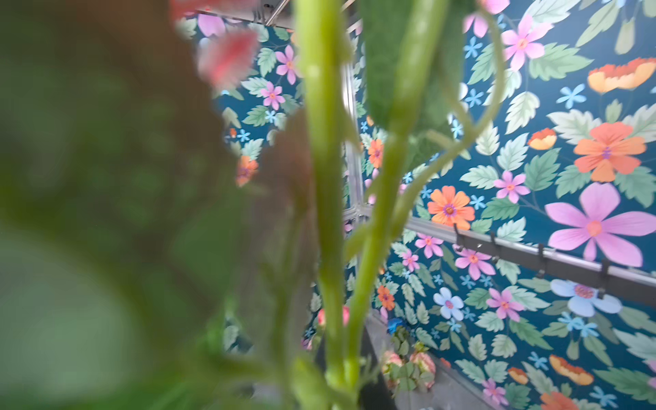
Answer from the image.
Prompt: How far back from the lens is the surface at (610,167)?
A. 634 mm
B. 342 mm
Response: B

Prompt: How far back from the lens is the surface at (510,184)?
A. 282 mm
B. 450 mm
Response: B

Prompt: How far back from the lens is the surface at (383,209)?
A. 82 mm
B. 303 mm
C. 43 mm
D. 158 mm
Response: A

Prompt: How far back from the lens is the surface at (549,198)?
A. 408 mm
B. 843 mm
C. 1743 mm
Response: A

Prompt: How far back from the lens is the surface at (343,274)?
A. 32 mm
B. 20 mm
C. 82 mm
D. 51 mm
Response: C

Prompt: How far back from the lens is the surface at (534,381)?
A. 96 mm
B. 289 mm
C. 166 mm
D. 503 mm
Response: D

